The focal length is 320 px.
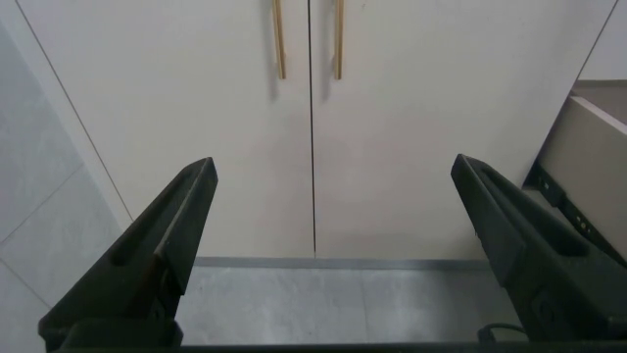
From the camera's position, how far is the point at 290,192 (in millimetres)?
641

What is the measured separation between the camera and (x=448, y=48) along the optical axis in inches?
17.94

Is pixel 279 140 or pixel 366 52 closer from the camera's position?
pixel 366 52

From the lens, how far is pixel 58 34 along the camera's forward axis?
46.2 centimetres

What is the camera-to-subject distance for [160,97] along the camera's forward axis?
51.8 centimetres

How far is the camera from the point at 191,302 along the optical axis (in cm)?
80.3

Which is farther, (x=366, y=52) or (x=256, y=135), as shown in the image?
(x=256, y=135)

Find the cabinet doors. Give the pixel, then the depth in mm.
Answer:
[318, 146], 569 mm

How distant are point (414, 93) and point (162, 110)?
416mm

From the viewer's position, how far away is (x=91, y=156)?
59.8 centimetres

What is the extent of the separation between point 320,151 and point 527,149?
367 mm

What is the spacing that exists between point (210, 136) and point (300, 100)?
17.5 cm

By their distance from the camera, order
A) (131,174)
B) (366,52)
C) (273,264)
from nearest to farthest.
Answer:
1. (366,52)
2. (131,174)
3. (273,264)

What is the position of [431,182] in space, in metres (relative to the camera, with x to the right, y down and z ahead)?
(0.231, 0.002, 0.613)

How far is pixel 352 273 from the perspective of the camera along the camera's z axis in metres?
0.858

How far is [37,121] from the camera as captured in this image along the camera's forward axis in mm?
512

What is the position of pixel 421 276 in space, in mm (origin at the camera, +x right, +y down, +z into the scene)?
(293, 251, 847)

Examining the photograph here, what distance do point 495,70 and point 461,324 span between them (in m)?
0.578
